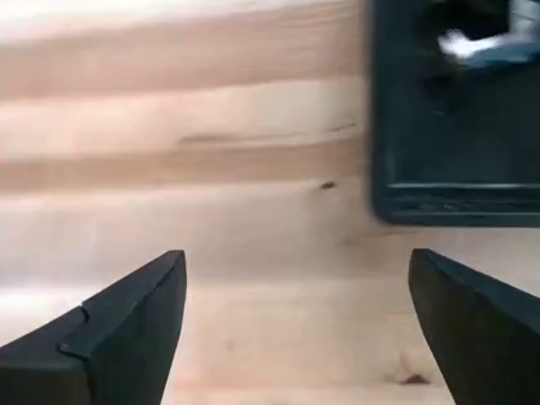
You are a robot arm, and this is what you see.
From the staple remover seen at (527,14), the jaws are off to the left as seen in the photo.
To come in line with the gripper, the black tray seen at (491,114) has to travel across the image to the left.
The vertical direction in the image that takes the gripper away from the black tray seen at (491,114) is down.
